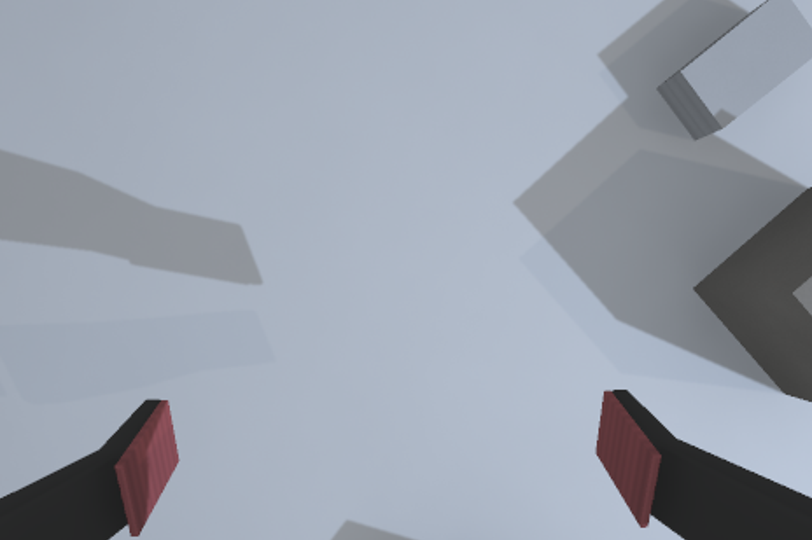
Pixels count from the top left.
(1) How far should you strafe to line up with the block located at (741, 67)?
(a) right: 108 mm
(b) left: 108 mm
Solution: (a)
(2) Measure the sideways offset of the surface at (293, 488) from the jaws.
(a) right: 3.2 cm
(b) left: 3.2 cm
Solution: (b)
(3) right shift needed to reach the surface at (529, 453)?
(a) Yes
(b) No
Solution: (a)
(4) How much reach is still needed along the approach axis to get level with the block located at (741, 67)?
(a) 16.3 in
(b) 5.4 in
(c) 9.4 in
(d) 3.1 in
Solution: (d)
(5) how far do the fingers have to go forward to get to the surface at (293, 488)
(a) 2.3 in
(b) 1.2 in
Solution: (a)
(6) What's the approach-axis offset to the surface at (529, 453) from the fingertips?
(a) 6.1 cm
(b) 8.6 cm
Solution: (a)
